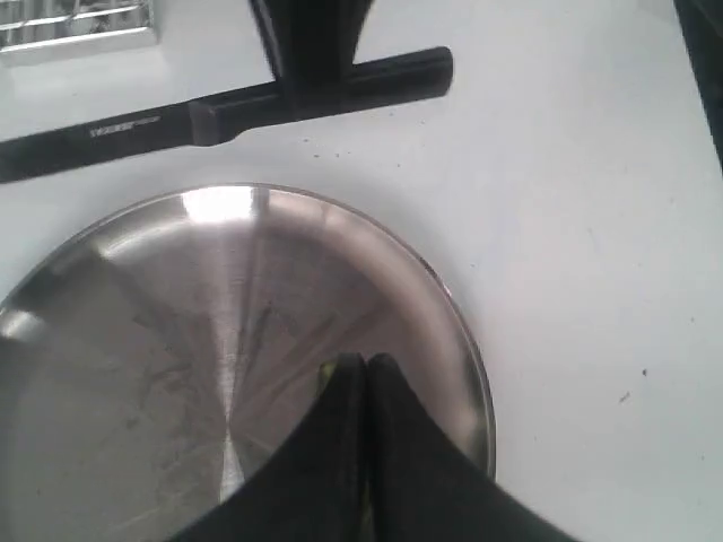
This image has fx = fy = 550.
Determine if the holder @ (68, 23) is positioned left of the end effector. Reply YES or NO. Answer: YES.
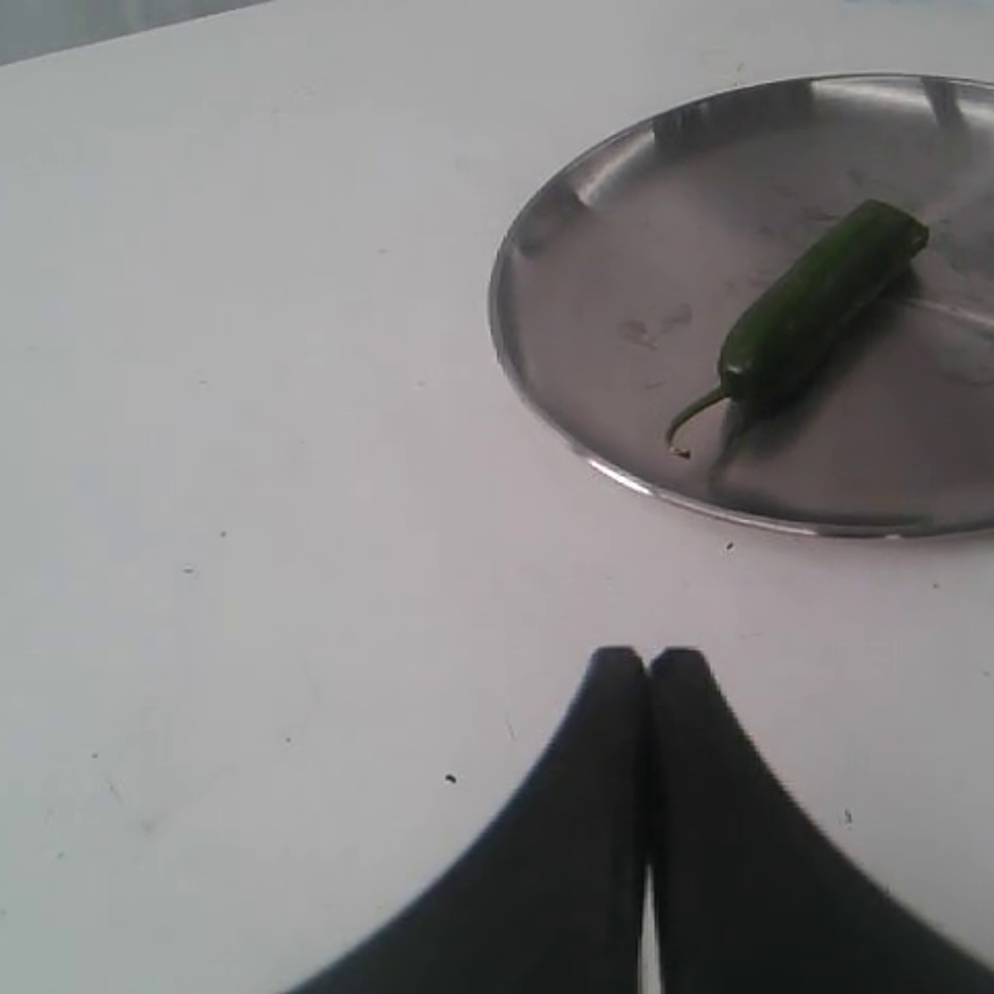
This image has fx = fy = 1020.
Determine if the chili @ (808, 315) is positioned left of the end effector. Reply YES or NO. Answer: NO.
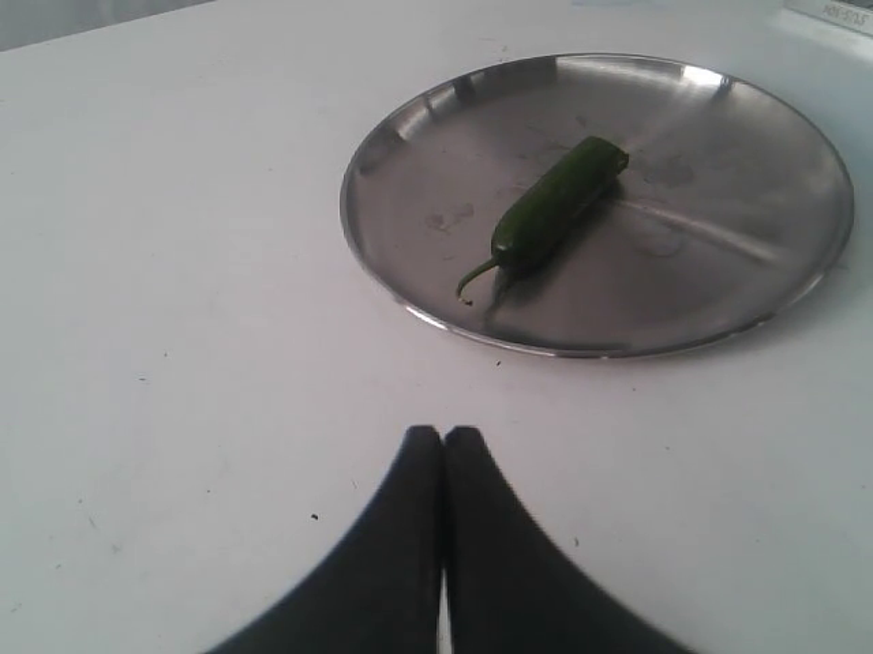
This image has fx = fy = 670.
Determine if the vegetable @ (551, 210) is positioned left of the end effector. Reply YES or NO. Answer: NO.
